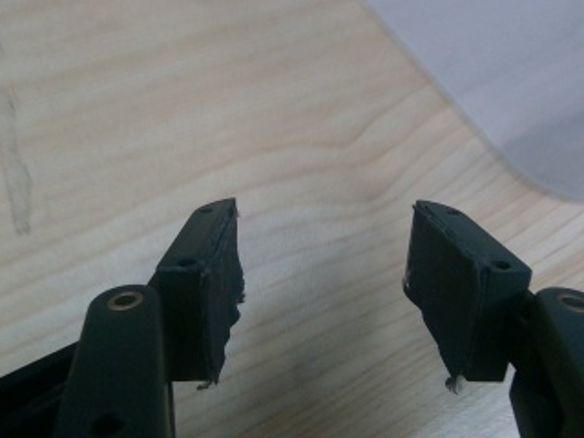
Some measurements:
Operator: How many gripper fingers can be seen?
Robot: There are two gripper fingers.
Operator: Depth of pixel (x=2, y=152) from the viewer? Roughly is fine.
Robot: around 16 centimetres
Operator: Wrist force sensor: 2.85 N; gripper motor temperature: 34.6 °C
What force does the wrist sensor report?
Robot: 2.85 N
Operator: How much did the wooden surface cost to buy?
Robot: Can't tell from the photo.
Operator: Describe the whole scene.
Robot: Two dark gripper fingers with ragged inner edges reach in from the bottom of the view, with nothing between them. Below them is a pale surface with wood grain, and a smooth, greyish sheet-like thing with a rounded corner lies at the upper right.
